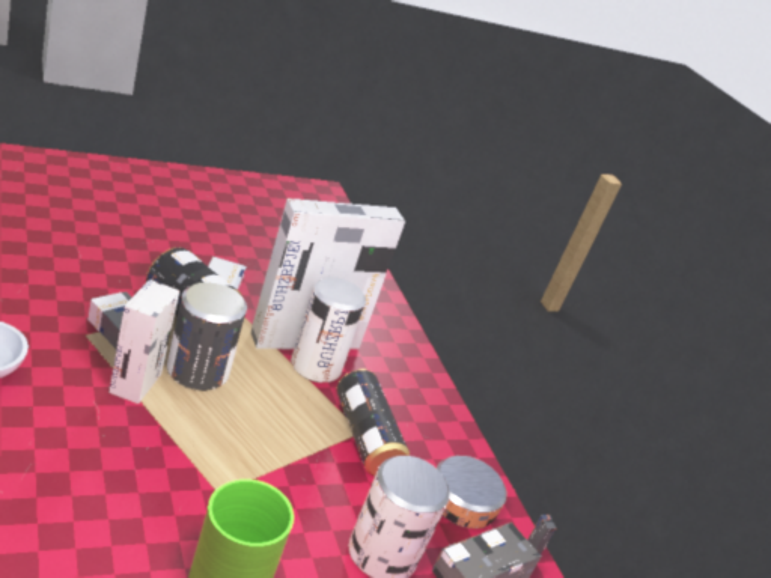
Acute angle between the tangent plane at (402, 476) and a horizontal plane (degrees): 0
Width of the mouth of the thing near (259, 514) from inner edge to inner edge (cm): 7.0
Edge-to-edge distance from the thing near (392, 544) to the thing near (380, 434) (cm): 6.6
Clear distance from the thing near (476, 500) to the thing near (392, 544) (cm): 6.0
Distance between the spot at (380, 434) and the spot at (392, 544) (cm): 16.2
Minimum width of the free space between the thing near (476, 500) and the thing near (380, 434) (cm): 3.2
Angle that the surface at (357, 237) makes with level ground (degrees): 90
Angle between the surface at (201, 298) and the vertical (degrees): 90
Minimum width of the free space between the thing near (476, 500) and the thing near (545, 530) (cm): 4.2
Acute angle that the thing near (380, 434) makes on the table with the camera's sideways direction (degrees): 72
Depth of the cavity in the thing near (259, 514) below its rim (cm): 9.1
